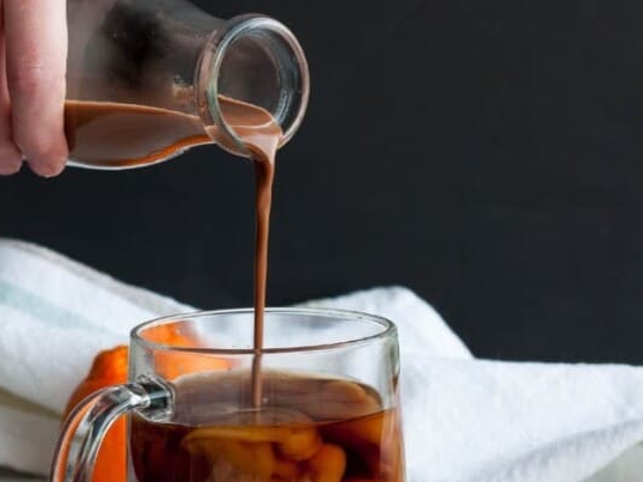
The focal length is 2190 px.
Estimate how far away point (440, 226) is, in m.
1.05
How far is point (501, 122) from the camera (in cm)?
103.1
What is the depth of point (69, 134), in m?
0.73
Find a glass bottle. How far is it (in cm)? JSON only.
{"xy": [171, 74], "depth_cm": 70.8}
